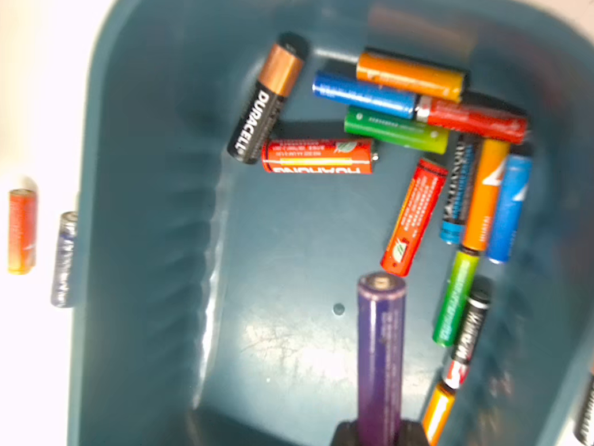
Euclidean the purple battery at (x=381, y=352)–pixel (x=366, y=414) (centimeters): 1.6
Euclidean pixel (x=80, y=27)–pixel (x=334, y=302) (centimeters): 16.2
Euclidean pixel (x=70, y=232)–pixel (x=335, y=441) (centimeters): 18.6
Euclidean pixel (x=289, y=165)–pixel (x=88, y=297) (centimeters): 8.4
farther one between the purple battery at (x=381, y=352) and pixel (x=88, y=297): pixel (x=88, y=297)
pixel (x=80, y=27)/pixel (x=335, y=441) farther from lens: pixel (x=80, y=27)
